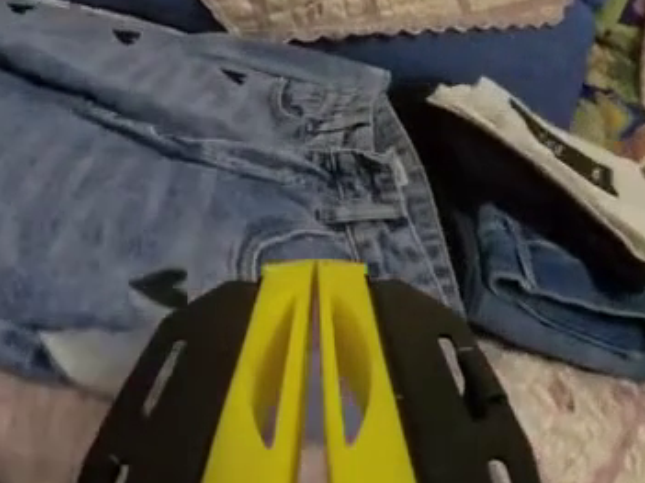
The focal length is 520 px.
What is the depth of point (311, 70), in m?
0.909
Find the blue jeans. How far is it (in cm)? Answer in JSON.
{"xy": [528, 292], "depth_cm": 54.7}
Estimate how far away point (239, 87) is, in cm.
81.1
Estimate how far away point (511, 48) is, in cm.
109.1
